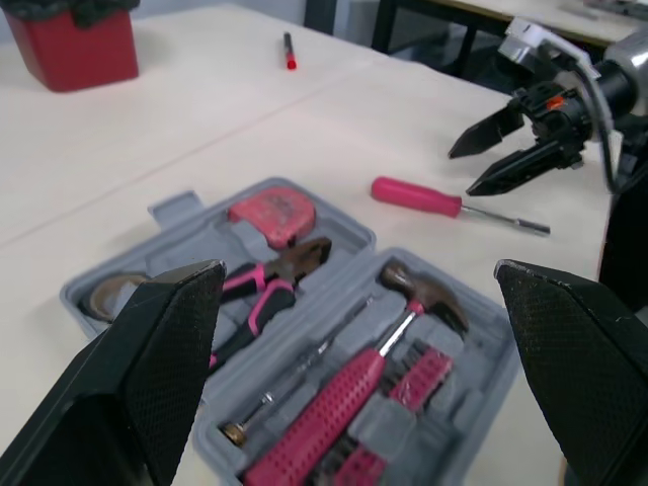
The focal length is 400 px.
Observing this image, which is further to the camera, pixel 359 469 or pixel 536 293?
pixel 359 469

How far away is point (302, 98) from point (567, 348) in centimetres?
51.1

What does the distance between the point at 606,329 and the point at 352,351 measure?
0.190 metres

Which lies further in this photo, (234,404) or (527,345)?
(234,404)

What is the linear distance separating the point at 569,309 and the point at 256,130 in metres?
0.427

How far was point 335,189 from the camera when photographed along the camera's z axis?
390 millimetres

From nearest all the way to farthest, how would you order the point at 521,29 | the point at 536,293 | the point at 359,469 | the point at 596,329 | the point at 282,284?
the point at 596,329, the point at 536,293, the point at 359,469, the point at 282,284, the point at 521,29

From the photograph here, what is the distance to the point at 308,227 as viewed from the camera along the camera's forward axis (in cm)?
32.3

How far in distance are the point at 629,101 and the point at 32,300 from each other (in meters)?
0.463

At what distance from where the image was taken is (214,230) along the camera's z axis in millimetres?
312

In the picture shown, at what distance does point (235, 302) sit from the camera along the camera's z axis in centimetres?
26.5

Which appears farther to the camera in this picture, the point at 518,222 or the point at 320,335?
the point at 518,222

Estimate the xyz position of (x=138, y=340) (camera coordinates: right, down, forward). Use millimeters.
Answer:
(-29, 15, 61)

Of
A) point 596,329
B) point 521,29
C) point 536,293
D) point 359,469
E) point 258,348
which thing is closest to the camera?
point 596,329

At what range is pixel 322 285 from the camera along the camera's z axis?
27.7 cm

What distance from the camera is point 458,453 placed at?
206mm

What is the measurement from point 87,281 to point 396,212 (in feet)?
0.848

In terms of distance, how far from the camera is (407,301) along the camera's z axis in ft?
0.927

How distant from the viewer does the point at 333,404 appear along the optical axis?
215 millimetres

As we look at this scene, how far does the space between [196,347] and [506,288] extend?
0.074 metres

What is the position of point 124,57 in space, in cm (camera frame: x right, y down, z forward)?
(-24.8, -22.8, 48.9)

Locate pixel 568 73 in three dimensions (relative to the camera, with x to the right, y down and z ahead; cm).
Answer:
(19.8, -13.6, 31.9)

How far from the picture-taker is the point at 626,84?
0.311m
